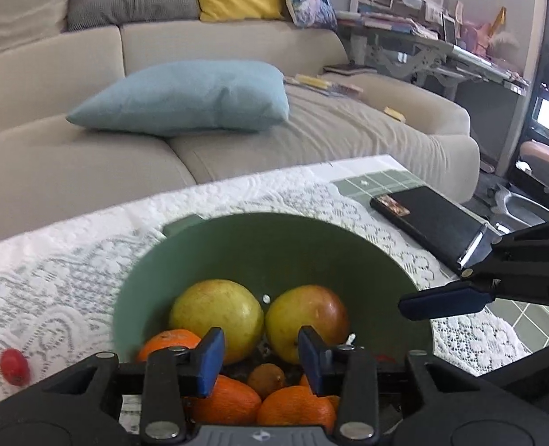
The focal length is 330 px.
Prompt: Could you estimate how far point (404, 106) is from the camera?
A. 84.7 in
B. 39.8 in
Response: B

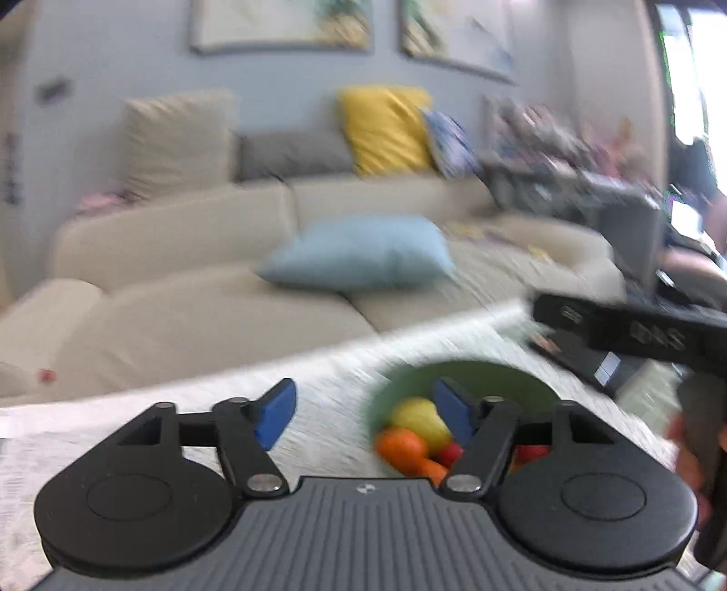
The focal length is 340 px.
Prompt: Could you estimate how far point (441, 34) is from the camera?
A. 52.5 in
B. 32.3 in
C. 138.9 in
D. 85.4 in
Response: A

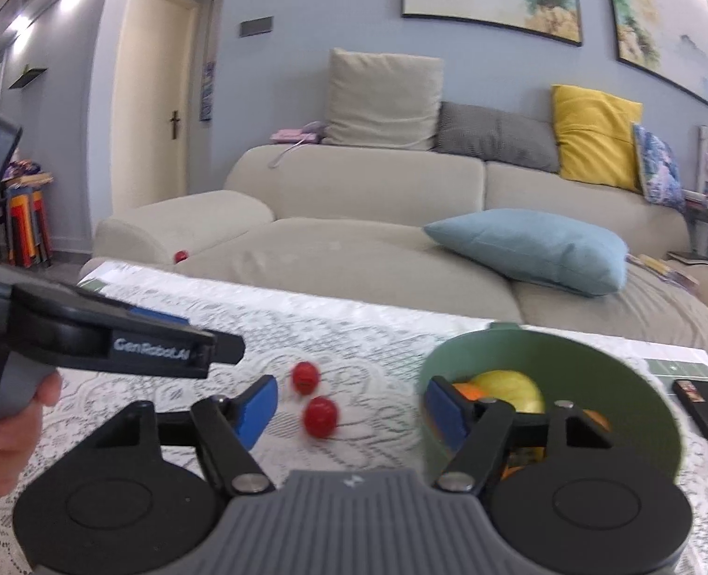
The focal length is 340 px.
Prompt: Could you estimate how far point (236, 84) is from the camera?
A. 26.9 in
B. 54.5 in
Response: B

